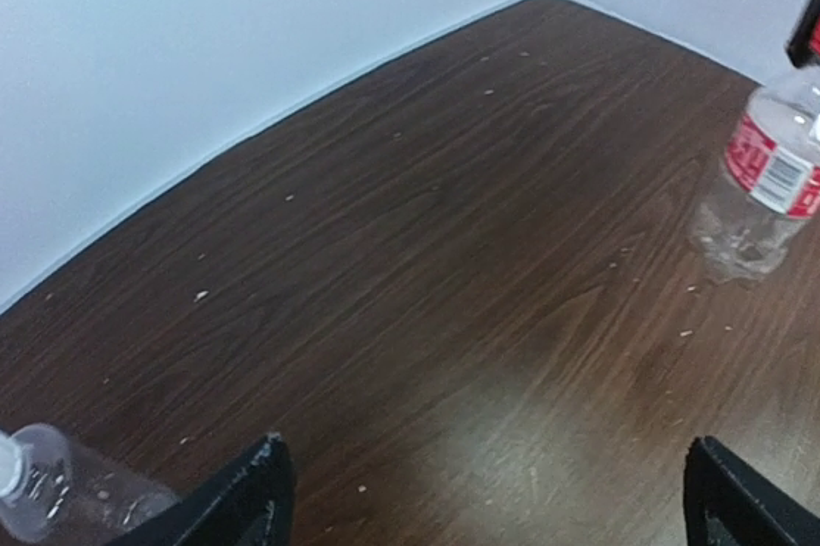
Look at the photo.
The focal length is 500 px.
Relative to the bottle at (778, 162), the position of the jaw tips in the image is lower.
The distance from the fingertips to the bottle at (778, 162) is 8 inches.
